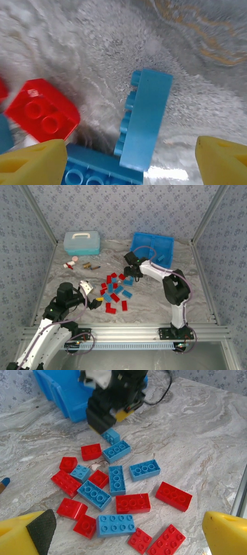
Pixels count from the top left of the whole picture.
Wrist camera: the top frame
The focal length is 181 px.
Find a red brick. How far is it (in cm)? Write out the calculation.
Location: (43, 110)
Opposite edges: (19, 92), (70, 133)
Size in pixels = √((70 − 19)² + (133 − 92)²) = 65 px
Actual size ≈ 4.7 cm
Depth = focal length × actual size ÷ size in pixels = 181 × 4.7 ÷ 65 = 13.1 cm
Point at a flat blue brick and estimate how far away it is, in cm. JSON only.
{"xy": [96, 172], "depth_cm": 13.1}
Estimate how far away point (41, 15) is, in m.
0.144
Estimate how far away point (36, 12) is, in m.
0.144
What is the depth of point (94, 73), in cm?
14.3
